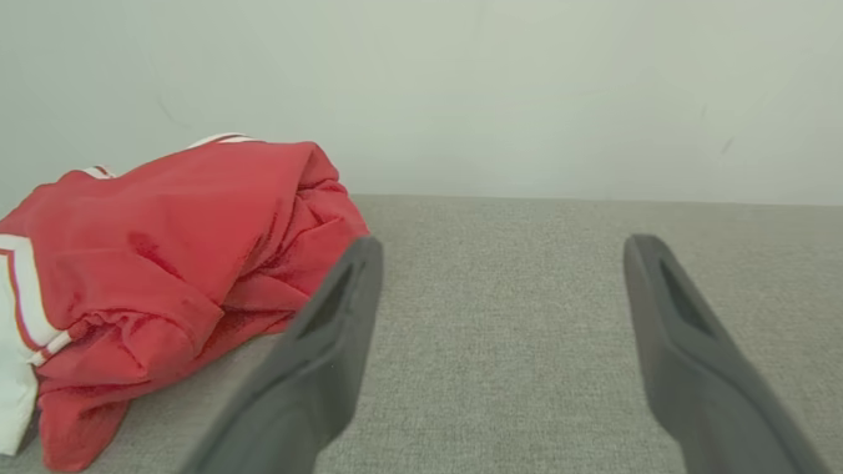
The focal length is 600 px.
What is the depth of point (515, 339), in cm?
30.9
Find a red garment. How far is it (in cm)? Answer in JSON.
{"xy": [176, 253], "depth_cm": 25.2}
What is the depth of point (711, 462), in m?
0.070
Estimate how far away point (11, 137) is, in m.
0.603
